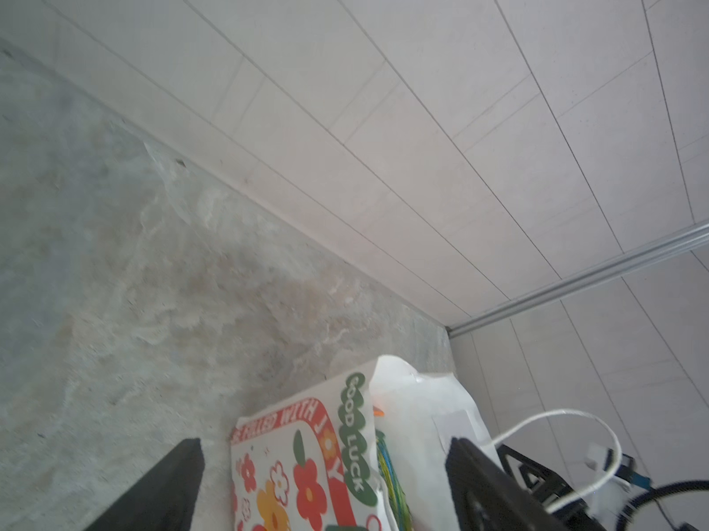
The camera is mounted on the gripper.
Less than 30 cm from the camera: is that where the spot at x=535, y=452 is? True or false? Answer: False.
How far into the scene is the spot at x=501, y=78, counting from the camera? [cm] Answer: 49.0 cm.
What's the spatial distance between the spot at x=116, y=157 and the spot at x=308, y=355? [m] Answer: 0.415 m.
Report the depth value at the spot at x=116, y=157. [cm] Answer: 41.6 cm.
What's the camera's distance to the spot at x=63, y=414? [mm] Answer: 253 mm.
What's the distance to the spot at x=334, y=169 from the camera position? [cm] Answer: 58.2 cm.
